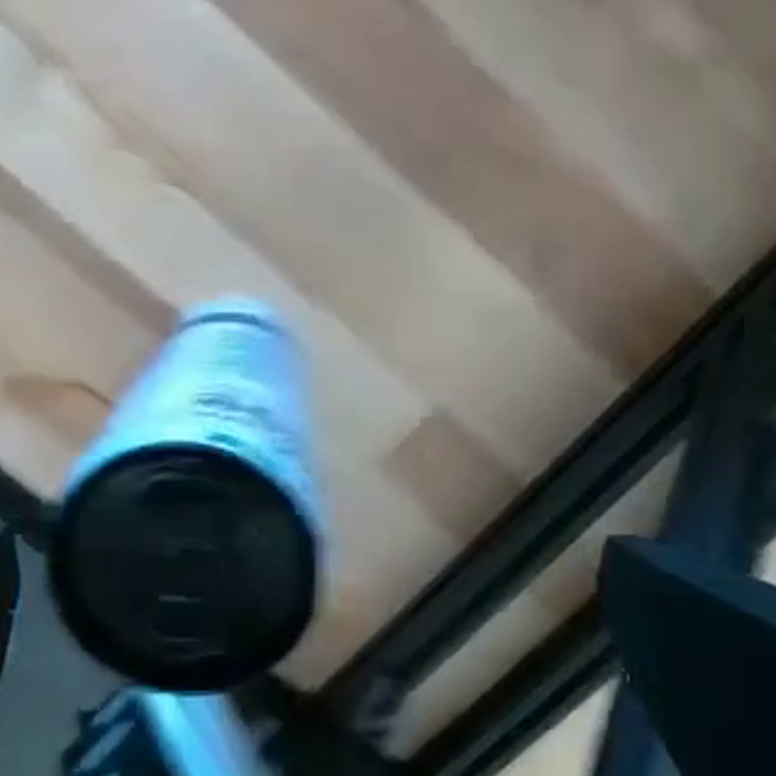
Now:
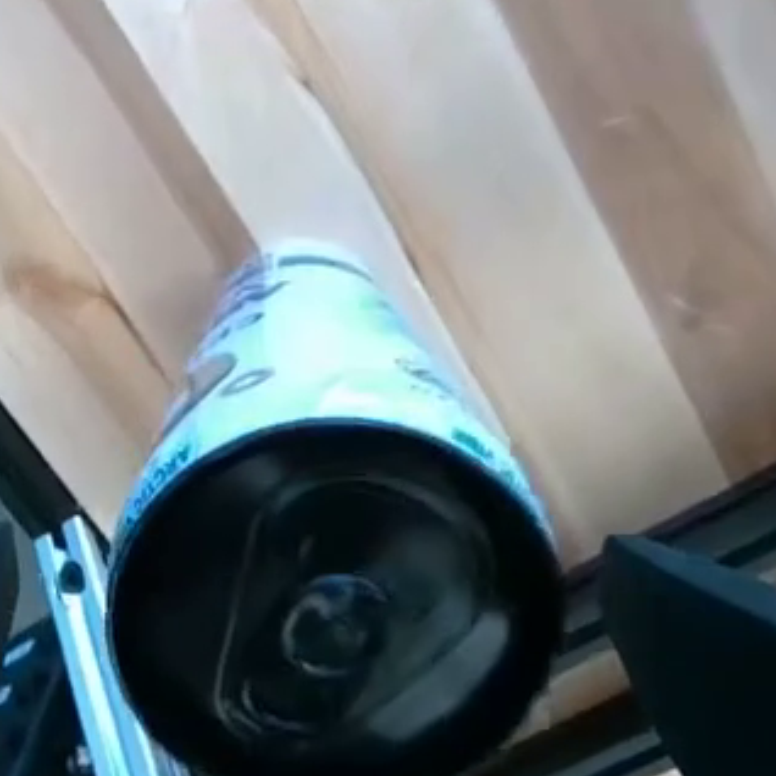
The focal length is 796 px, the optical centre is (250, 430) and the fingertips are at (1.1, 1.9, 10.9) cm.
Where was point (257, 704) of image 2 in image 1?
[156, 629]
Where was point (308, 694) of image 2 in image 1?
[183, 617]
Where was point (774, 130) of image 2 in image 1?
[551, 97]
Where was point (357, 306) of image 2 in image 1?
[212, 352]
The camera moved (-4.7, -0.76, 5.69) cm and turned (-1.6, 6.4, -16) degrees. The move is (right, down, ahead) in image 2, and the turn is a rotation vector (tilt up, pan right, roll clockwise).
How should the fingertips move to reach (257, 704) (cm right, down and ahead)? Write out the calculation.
Same point in image 1: (156, 629)
Lens distortion: small
Without the rotation = (156, 629) rotated by (1.6, -6.4, 16) degrees = (17, 564)
Disparity in x = 17 - 257 = -240 px
Pixels from centre = 17 - 250 = -233 px
Depth = (focal length × move right - pixels from centre × move ahead) / disparity = (796 × (-4.7) - (-233) × 5.69) / (-240) = (-3741.2 - (-1325.77)) / (-240) = -2415.43 / (-240) = 10.1 cm
Right of the camera = (x - centre x) × depth / focal length = (257 - 250) × 10.1 / 796 = 0.1 cm
Down from the camera = (y - centre y) × depth / focal length = (704 - 430) × 10.1 / 796 = 3.5 cm
From the fingertips = (right, down, depth) - fingertips = (0.1, 3.5, 10.1) - (1.1, 1.9, 10.9) = (-1.0, 1.6, -0.8) cm
Would the fingertips close on that exact spot? maybe
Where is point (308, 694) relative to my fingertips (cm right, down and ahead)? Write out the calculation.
Same point in image 1: (183, 617)
Lens distortion: small
Without the rotation = (183, 617) rotated by (1.6, -6.4, 16) degrees = (47, 559)
Disparity in x = 47 - 308 = -261 px
Pixels from centre = 47 - 250 = -203 px
Depth = (focal length × move right - pixels from centre × move ahead) / disparity = (796 × (-4.7) - (-203) × 5.69) / (-261) = (-3741.2 - (-1155.07)) / (-261) = -2586.13 / (-261) = 9.9 cm
Right of the camera = (x - centre x) × depth / focal length = (308 - 250) × 9.9 / 796 = 0.7 cm
Down from the camera = (y - centre y) × depth / focal length = (694 - 430) × 9.9 / 796 = 3.3 cm
From the fingertips = (right, down, depth) - fingertips = (0.7, 3.3, 9.9) - (1.1, 1.9, 10.9) = (-0.4, 1.4, -1.0) cm
Would the fingertips close on that exact spot? yes
